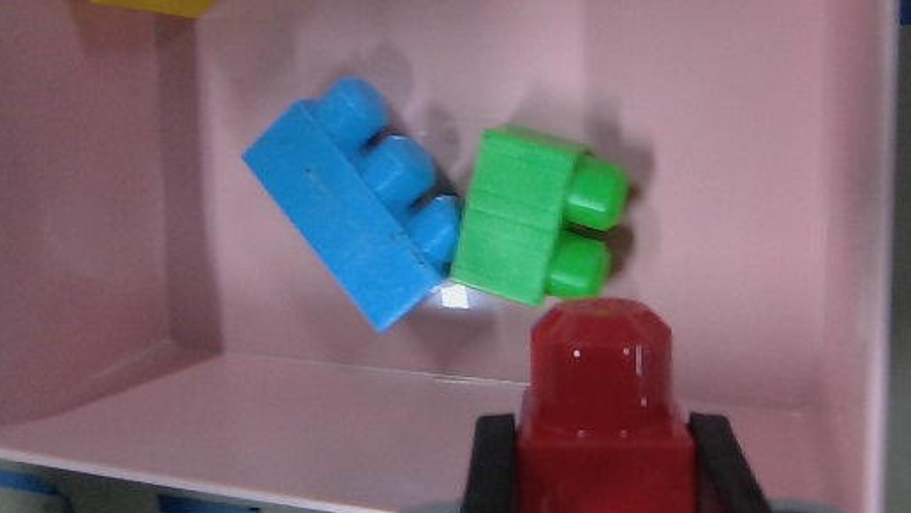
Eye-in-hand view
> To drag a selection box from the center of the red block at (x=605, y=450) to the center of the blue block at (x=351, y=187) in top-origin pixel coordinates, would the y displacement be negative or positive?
Negative
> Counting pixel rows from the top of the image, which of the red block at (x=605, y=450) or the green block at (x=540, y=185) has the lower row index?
The green block
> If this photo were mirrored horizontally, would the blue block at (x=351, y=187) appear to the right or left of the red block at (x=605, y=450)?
Right
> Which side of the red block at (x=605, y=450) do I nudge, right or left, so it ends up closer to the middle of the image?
Right
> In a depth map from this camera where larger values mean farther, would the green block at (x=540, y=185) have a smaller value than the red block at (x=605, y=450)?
No
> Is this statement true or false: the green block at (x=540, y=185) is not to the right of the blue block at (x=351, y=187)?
False
